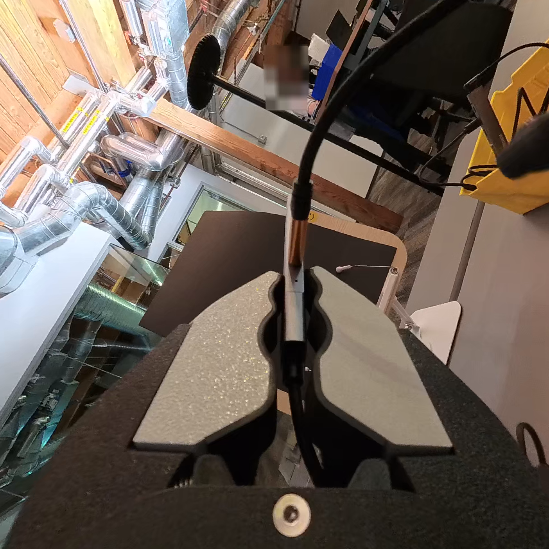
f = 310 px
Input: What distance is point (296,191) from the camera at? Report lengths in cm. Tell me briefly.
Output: Point (296,191) is at a depth of 10.6 cm.
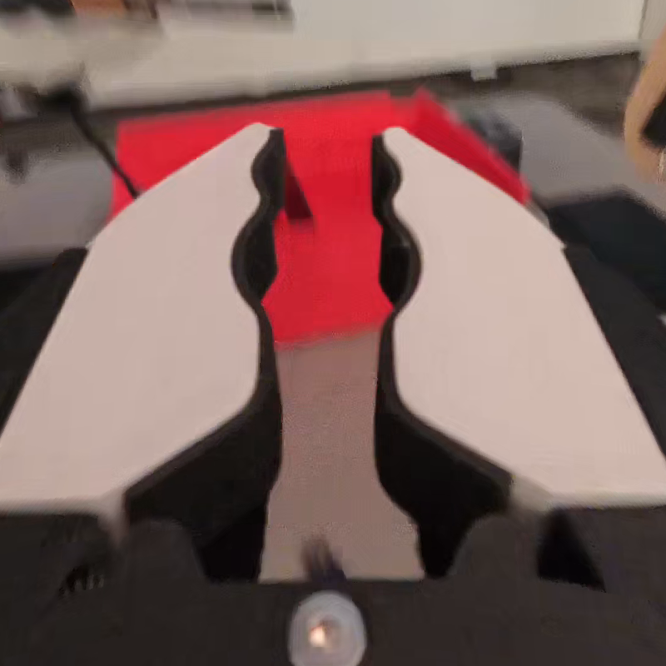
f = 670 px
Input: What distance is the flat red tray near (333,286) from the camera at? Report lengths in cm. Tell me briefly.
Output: The flat red tray near (333,286) is at a depth of 45.7 cm.
